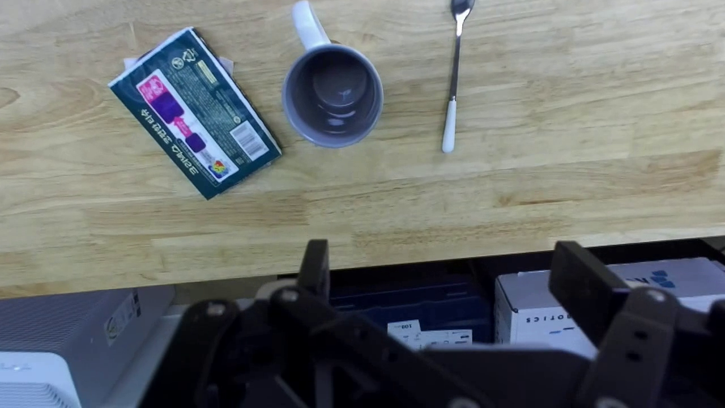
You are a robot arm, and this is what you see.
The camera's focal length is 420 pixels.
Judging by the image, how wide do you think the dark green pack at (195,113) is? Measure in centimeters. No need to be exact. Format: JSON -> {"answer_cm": 11}
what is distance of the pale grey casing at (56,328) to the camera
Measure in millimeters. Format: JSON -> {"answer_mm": 966}
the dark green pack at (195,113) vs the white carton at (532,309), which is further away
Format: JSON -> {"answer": "white carton"}
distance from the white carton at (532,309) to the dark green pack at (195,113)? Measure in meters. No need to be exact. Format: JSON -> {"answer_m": 0.65}
